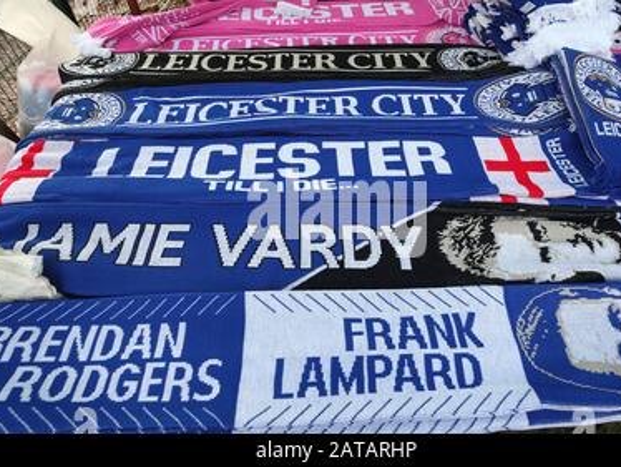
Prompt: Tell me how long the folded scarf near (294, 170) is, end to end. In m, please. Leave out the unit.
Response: 0.86

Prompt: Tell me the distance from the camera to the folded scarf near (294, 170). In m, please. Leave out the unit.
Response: 1.40

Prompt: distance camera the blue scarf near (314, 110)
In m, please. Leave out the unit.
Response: 1.50

